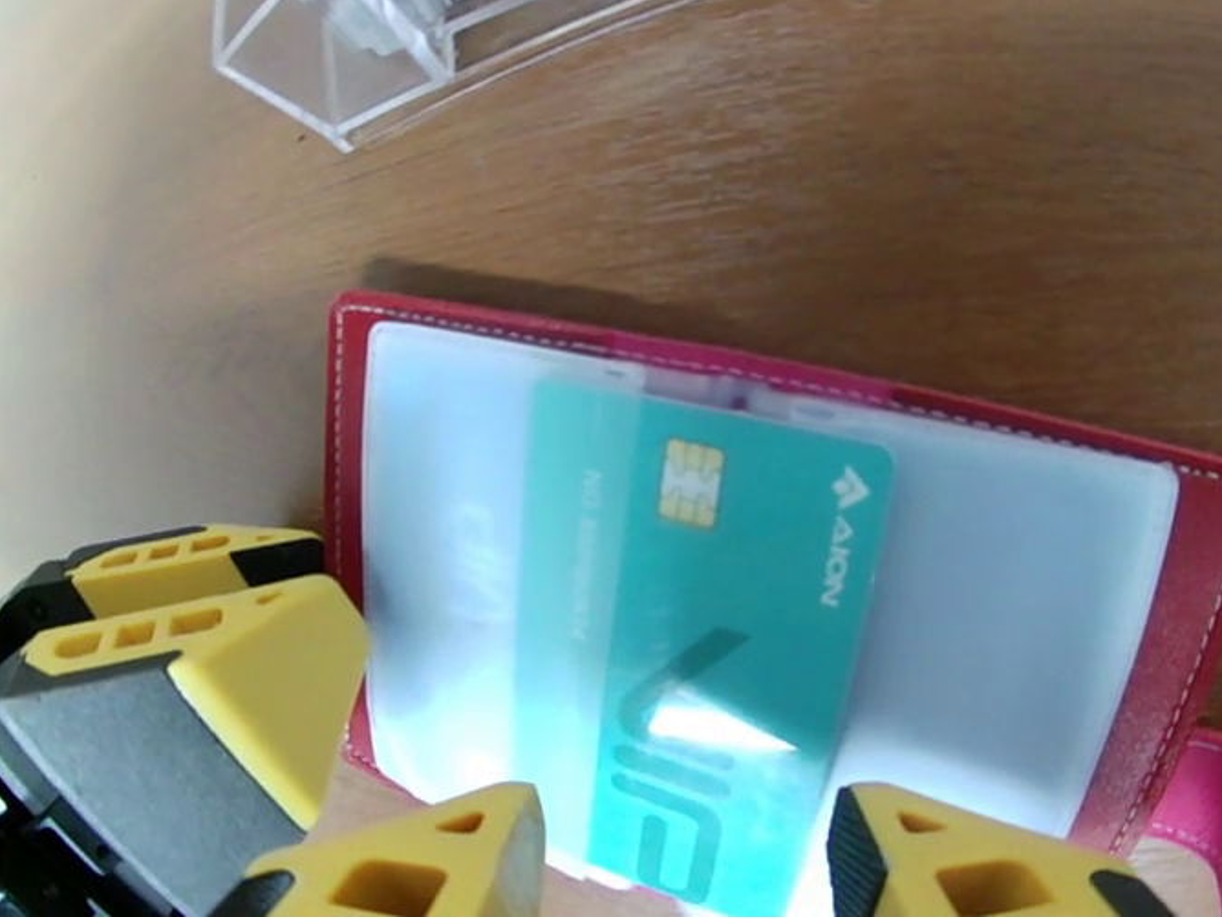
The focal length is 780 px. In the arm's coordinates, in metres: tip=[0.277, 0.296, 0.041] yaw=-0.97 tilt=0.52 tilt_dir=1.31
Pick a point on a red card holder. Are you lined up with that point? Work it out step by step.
Red card holder: pixel (1177, 784)
Spot straight below the gripper: (777, 731)
Offset right in the image ≈ 0.064 m
Offset up in the image ≈ -0.012 m
Image right, in the arm's axes = (cos(yaw), sin(yaw)) = (cos(-0.97), sin(-0.97)) = (0.565, -0.825)
Image up, in the arm's axes = (-sin(yaw), cos(yaw)) = (0.825, 0.565)
Move = offset right × image right + offset up × image up = 0.064 × (0.565, -0.825) + (-0.012) × (0.825, 0.565) = (0.026, -0.060) m
Goal = tip + move = (0.277, 0.296) + (0.026, -0.060) = (0.303, 0.236) m
Distance to move = √(0.026² + (-0.060)²) = 0.065 m
Lined up (within 0.02 m)? 0.065 ≥ 0.02, so no
